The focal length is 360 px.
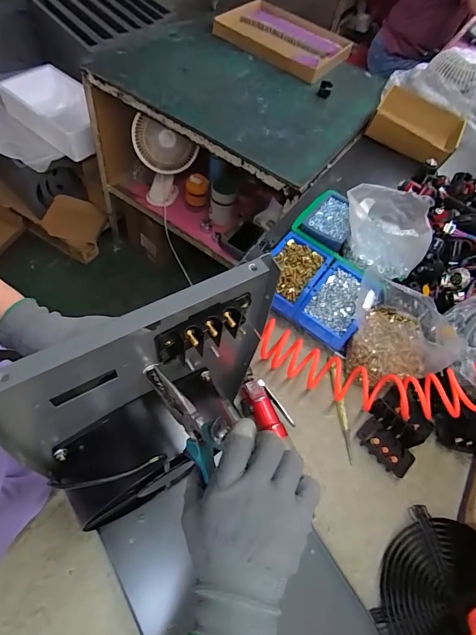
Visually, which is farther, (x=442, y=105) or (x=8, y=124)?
(x=8, y=124)

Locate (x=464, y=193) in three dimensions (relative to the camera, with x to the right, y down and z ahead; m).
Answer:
(0.559, -0.306, 0.892)

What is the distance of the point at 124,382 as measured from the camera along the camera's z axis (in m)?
0.325

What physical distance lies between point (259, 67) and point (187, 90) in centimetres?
29.7

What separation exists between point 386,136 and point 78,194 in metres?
1.224

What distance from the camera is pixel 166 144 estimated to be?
1.150 meters

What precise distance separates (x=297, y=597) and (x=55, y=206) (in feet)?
5.215

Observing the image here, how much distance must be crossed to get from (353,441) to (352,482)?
0.215 ft

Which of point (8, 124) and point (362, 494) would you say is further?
point (8, 124)

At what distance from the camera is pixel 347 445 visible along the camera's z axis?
60.3 centimetres

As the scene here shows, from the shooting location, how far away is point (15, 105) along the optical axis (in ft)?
4.280

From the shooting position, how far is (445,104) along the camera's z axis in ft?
3.713

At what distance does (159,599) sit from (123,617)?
4.6cm

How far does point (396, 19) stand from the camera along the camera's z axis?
1624 mm

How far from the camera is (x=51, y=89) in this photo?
4.711 ft

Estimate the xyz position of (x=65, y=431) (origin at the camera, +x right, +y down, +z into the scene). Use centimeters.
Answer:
(-16.6, 10.9, 33.9)

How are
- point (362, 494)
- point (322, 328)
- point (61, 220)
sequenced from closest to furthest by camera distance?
point (362, 494) < point (322, 328) < point (61, 220)

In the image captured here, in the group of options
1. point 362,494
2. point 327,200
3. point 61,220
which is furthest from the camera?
point 61,220

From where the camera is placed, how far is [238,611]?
0.233m

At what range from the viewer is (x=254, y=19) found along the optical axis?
131.3 cm

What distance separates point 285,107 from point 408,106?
378 mm

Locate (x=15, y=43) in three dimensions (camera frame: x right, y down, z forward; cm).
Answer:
(-104.5, -128.5, 166.7)

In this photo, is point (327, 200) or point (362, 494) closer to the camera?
point (362, 494)
